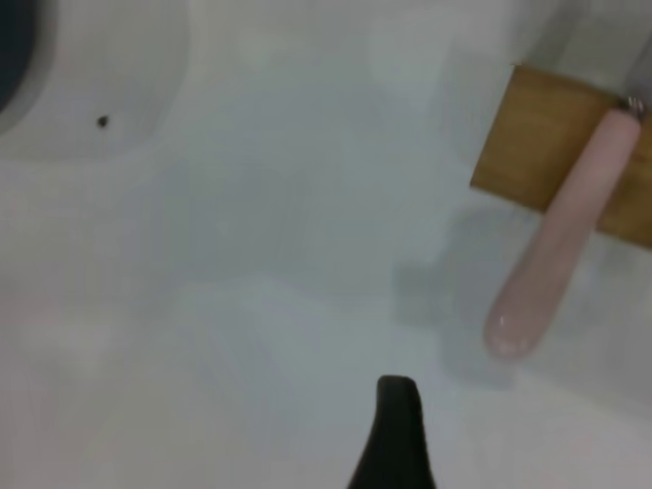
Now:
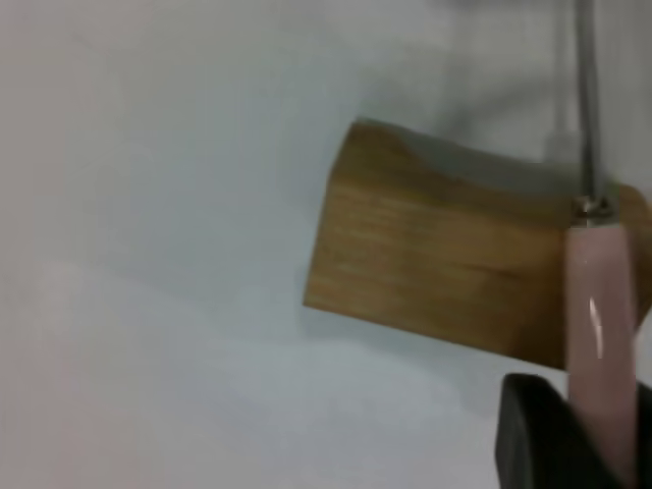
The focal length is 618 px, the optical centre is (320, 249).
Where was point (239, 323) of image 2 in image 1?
[354, 225]
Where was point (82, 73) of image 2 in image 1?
[253, 19]
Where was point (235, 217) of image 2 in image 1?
[359, 133]
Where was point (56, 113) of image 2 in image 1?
[230, 51]
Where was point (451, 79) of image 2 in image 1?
[540, 17]
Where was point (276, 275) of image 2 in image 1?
[387, 183]
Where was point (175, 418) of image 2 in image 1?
[294, 309]
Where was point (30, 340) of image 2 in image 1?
[186, 238]
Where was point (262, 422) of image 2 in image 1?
[366, 314]
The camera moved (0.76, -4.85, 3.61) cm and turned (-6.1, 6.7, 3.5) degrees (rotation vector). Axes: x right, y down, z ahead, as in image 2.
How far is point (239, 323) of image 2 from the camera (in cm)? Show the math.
Match in image 1: (354, 225)
Lens distortion: small
Without the rotation = (354, 225) rotated by (6.1, -6.7, -3.5) degrees = (278, 159)
Disparity in y = 159 - 323 = -164 px
Pixels from centre = 159 - 249 = -90 px
Depth = (focal length * move down - pixels from centre * move ahead) / disparity = (618 * (-4.85) - (-90) * 3.61) / (-164) = (-2997.3 - (-324.9)) / (-164) = -2672.4 / (-164) = 16.3 cm
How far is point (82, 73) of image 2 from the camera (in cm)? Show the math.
Match in image 1: (253, 19)
Lens distortion: small
Without the rotation = (253, 19) rotated by (6.1, -6.7, -3.5) degrees = (156, -58)
Disparity in y = -58 - 73 = -131 px
Pixels from centre = -58 - 249 = -307 px
Depth = (focal length * move down - pixels from centre * move ahead) / disparity = (618 * (-4.85) - (-307) * 3.61) / (-131) = (-2997.3 - (-1108.27)) / (-131) = -1889.03 / (-131) = 14.4 cm
